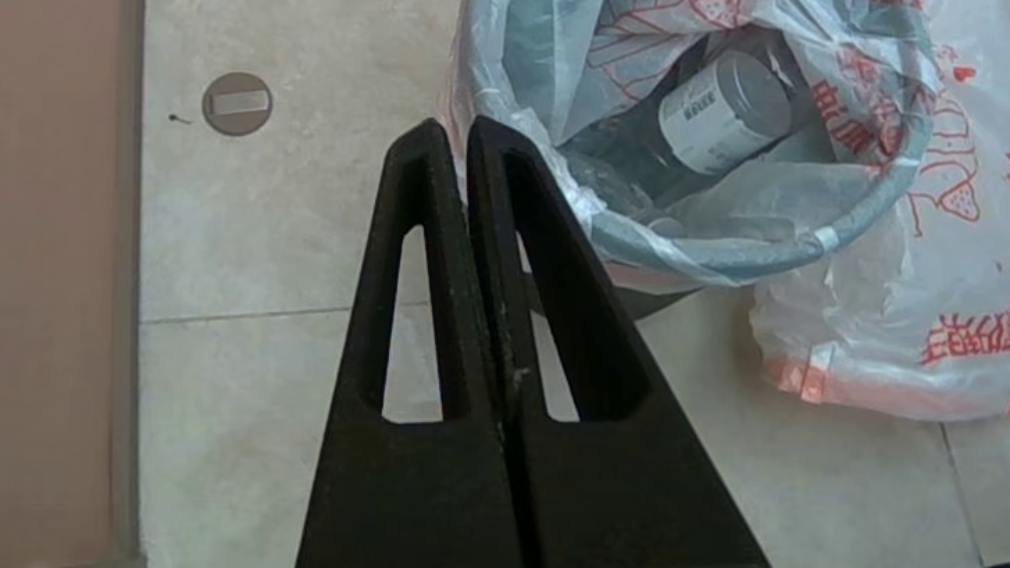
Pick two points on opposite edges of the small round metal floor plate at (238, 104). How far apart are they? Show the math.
Physical size ≈ 5.8 cm
Endpoints: (202, 104), (271, 104)
Size in pixels = 271 - 202 = 69 px
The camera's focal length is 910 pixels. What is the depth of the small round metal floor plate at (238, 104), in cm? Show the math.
Depth = focal length × physical size / size in pixels = 910 × 5.8 / 69 = 76.5 cm
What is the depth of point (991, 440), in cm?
68.9
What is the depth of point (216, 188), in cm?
72.9
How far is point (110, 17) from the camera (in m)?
0.703
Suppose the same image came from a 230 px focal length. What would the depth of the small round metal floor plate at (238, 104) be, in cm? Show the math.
Depth = focal length × physical size / size in pixels = 230 × 5.8 / 69 = 19.3 cm
